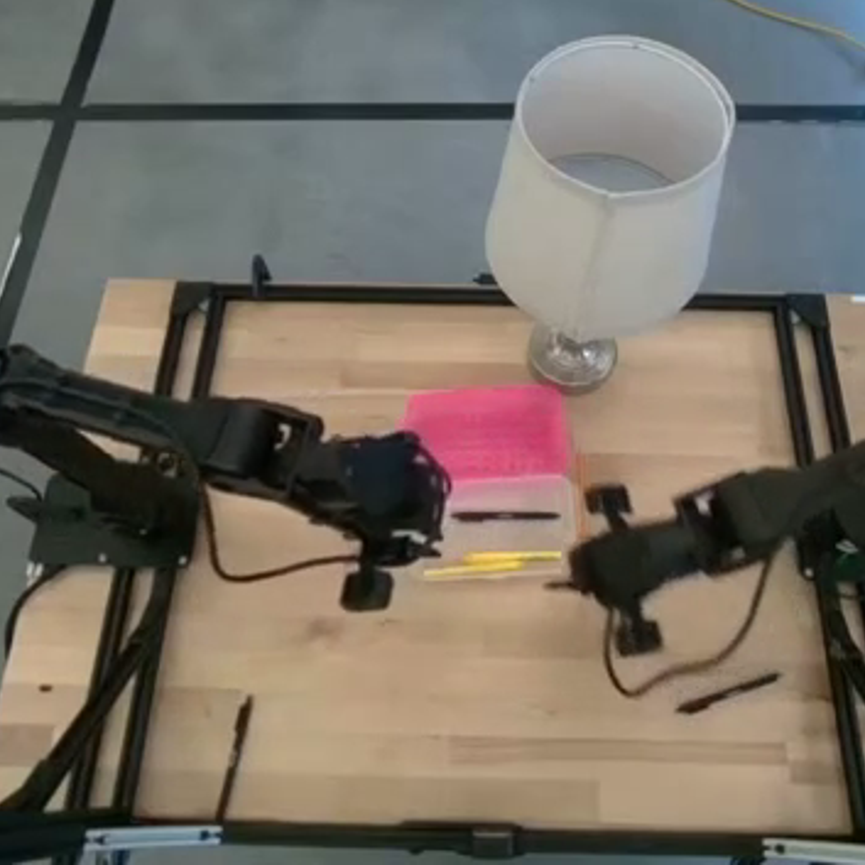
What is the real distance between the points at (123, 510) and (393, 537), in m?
0.358
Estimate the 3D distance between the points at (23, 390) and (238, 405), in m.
0.174
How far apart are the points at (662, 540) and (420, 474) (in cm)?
22.4
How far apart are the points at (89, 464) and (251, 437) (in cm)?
29.6
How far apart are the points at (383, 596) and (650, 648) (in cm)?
28.5
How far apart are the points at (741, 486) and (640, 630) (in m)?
0.197
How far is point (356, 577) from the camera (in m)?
0.731
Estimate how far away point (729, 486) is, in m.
0.701
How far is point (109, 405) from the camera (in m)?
0.644
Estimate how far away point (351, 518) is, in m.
0.710
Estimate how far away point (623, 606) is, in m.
0.814
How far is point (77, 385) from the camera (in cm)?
64.7
